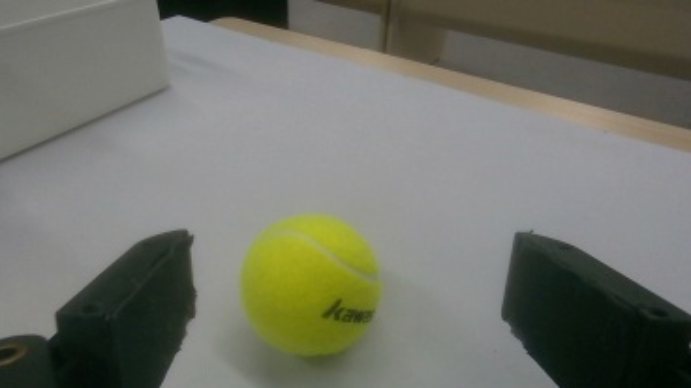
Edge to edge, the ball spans 2.5in.
